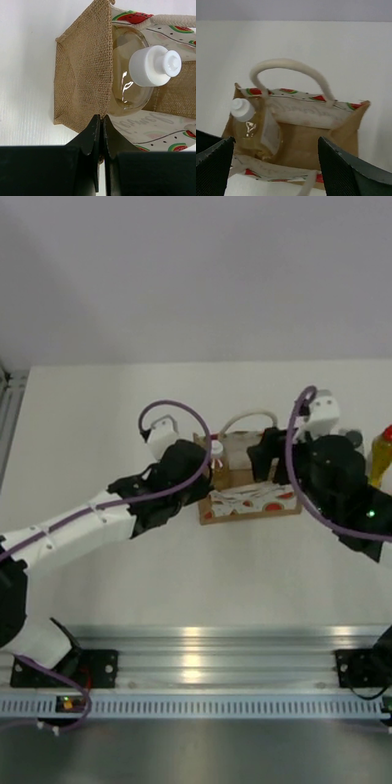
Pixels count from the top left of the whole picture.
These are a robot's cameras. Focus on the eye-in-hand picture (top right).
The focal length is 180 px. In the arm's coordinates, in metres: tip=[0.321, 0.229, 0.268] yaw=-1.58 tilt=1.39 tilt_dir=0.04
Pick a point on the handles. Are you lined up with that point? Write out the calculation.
Handles: pixel (287, 66)
Spot straight below the gripper: (308, 185)
Offset right in the picture ≈ 0.011 m (measured in the arm's xy plane; from this camera angle, the point appears left of the landing spot)
Offset up in the picture ≈ 0.080 m
Picture right, in the arm's axes = (cos(yaw), sin(yaw)) = (cos(-1.58), sin(-1.58)) = (-0.009, -1.000)
Picture up, in the arm's axes = (-sin(yaw), cos(yaw)) = (1.000, -0.009)
Move = offset right × picture right + offset up × picture up = 0.011 × (-0.009, -1.000) + 0.080 × (1.000, -0.009) = (0.080, -0.012) m
Target = tip + move = (0.321, 0.229) + (0.080, -0.012) = (0.401, 0.217) m
Distance to move = √(0.080² + (-0.012)²) = 0.081 m
Lined up (within 0.02 m)? 0.081 ≥ 0.02, so no
